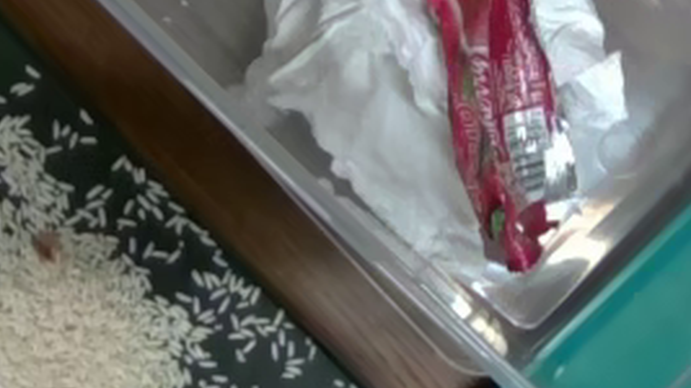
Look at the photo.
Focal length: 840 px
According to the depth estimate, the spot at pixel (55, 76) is 31 centimetres from the camera.
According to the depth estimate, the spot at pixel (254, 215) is 33 centimetres from the camera.
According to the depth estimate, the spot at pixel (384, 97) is 27 centimetres from the camera.
